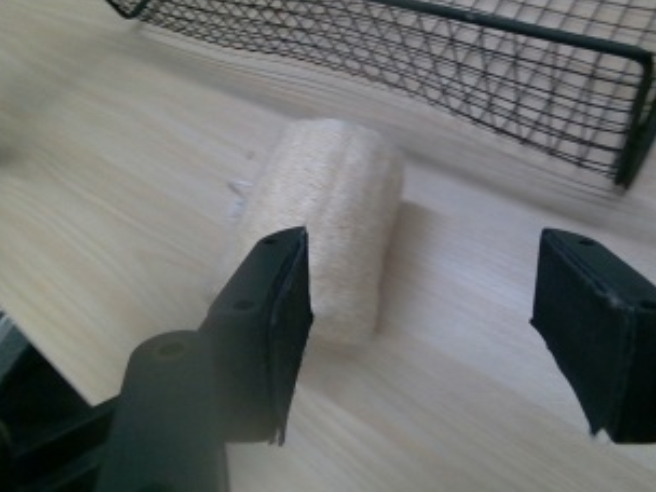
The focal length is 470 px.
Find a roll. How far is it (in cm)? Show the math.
Location: (329, 221)
Opposite edges: (249, 196), (386, 249)
Apparent size = √((386 − 249)² + (249 − 196)²) = 147 px
Physical size ≈ 5.5 cm
Distance = focal length × physical size / apparent size = 470 × 5.5 / 147 = 17.6 cm
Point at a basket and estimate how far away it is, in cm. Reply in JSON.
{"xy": [486, 48], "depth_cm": 23.7}
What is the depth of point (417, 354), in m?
0.193
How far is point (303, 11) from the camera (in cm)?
30.2
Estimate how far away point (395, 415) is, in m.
0.186
